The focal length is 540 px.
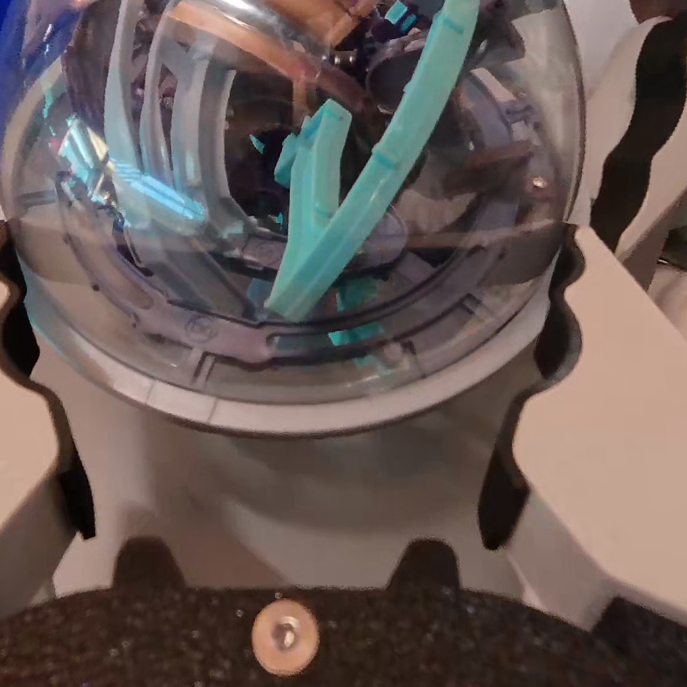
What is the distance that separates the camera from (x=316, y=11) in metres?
0.093

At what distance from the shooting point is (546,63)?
10.9 cm

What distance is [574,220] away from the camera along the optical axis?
5.39 inches

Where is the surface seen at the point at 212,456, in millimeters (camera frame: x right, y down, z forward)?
(-47, 37, 195)

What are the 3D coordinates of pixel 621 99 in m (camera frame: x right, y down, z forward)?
(0.090, -0.082, 0.178)

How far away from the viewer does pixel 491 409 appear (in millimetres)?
218

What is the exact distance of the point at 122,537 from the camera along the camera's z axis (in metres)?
0.179

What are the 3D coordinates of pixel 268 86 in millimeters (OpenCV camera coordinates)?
(-14, -48, 93)

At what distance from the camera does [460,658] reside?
0.055 metres

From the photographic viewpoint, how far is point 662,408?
0.085 meters

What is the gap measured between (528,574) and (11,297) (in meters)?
0.093

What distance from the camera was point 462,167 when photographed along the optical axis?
106 mm

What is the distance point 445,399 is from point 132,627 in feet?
0.268

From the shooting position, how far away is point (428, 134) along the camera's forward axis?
95mm
